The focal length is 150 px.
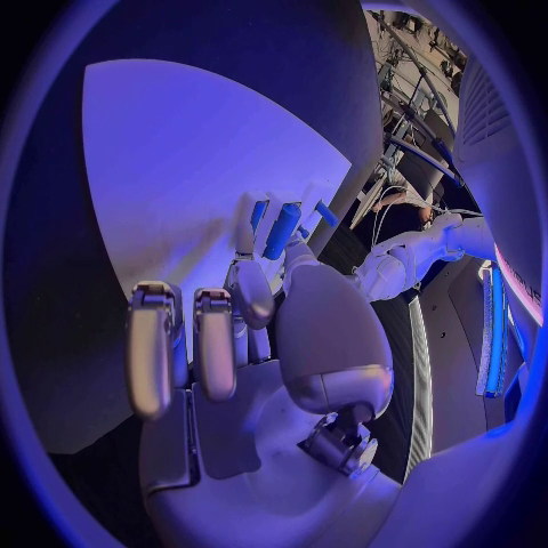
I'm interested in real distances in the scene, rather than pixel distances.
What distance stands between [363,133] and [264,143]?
0.264 metres

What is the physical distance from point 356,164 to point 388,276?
0.226 meters

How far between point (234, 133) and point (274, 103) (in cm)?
3.7

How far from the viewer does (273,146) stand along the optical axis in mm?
113

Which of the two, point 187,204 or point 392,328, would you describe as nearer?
point 187,204

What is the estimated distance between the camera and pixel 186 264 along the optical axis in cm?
12.5

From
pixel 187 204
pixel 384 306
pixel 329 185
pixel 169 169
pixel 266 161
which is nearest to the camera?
pixel 169 169

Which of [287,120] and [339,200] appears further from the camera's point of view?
[339,200]

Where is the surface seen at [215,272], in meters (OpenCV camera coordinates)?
(-0.062, -0.001, 0.167)

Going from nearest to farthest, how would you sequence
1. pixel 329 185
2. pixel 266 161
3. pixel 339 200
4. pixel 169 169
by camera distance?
pixel 169 169 < pixel 266 161 < pixel 329 185 < pixel 339 200

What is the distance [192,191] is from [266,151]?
6.5 centimetres

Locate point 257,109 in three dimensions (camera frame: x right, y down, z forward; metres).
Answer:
(-0.009, -0.089, 0.082)

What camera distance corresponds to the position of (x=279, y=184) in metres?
0.152

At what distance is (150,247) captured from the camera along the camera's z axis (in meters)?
0.086

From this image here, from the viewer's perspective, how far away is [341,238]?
2.008 meters

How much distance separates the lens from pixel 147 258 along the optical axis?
8.9 centimetres

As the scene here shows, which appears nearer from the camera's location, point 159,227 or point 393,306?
point 159,227

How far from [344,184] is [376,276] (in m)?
0.191

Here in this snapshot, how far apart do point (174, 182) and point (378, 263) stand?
1.258 feet

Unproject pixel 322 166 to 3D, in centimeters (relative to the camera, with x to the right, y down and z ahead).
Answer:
(7.5, -12.3, 19.2)

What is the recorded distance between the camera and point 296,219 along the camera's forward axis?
161mm

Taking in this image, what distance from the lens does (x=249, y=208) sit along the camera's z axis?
13.1cm

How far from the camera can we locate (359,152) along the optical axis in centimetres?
26.7
